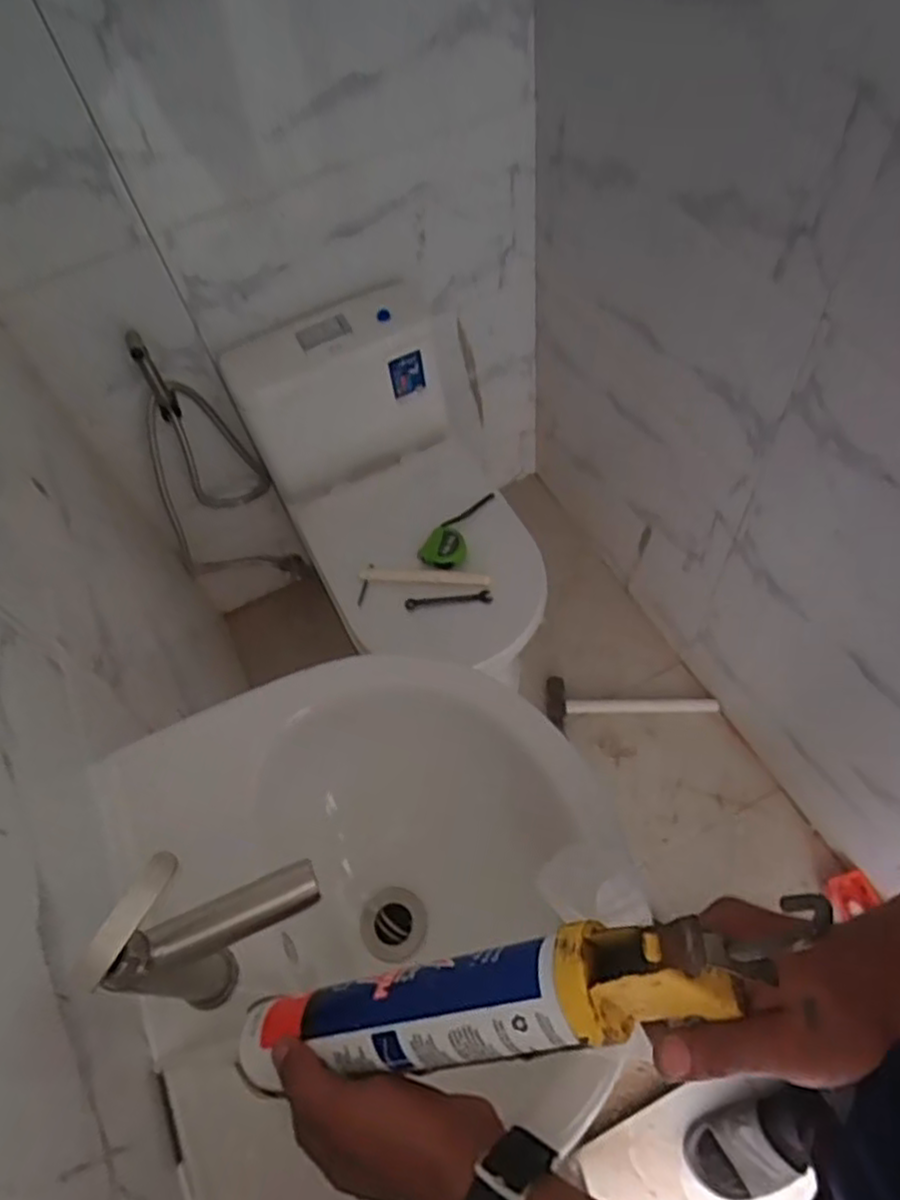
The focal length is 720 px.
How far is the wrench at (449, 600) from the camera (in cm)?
116.0
